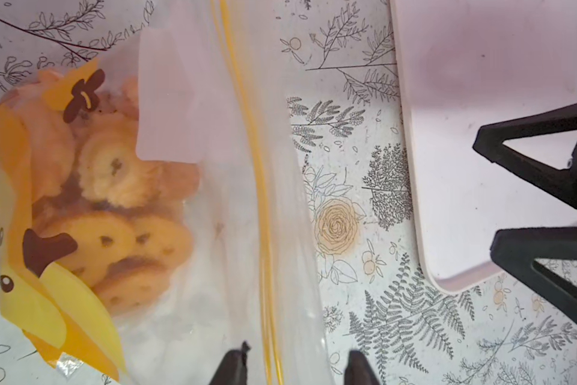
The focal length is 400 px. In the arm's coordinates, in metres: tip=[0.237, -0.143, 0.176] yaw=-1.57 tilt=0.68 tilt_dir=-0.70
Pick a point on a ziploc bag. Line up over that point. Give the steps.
Ziploc bag: pixel (158, 244)
Going straight down, the gripper lands at: (274, 340)
Gap right in the image ≈ -0.016 m
Gap up in the image ≈ 0.006 m
Image right, in the arm's axes = (cos(yaw), sin(yaw)) = (cos(-1.57), sin(-1.57)) = (0.001, -1.000)
Image up, in the arm's axes = (-sin(yaw), cos(yaw)) = (1.000, 0.001)
Move = gap right × image right + gap up × image up = -0.016 × (0.001, -1.000) + 0.006 × (1.000, 0.001) = (0.006, 0.016) m
New position = tip + move = (0.237, -0.143) + (0.006, 0.016) = (0.243, -0.127) m
Length of the move = √(0.006² + 0.016²) = 0.017 m
Already lined up (within 0.02 m)? 0.017 < 0.02, so yes
